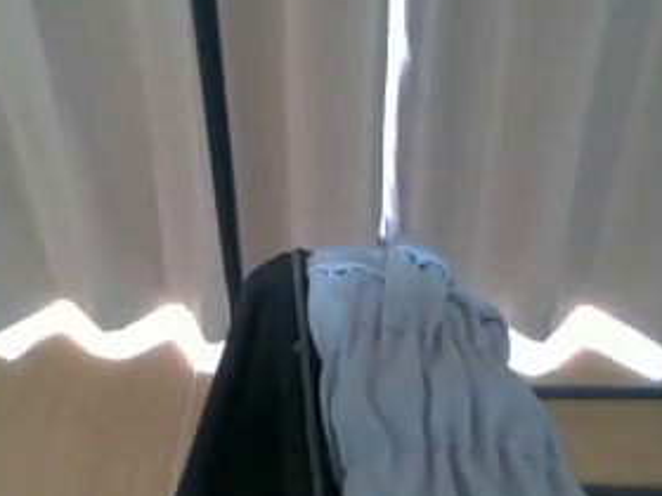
1. Which one is closer to the lens, the spot at pixel column 105, row 20 or the spot at pixel column 566, row 412, in this image?
the spot at pixel column 105, row 20
2. What is the depth value of the spot at pixel column 147, row 457? Answer in millimeters.
around 1027 mm
3. Is the spot at pixel column 143, row 445 at less than 2000 mm from the camera? Reply YES or NO.
YES
